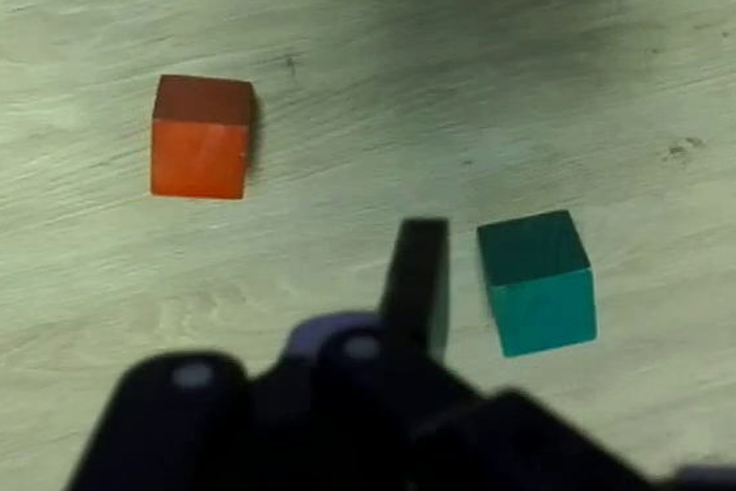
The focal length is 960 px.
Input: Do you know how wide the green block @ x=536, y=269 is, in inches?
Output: Approx. 2.0 inches
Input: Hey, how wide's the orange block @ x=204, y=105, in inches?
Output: Approx. 1.6 inches
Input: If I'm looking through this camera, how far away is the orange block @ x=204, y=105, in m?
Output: Approx. 0.414 metres
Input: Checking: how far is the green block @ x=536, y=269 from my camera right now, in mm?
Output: Approx. 470 millimetres
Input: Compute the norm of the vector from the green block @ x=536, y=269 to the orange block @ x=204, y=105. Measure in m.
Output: Approx. 0.173 metres
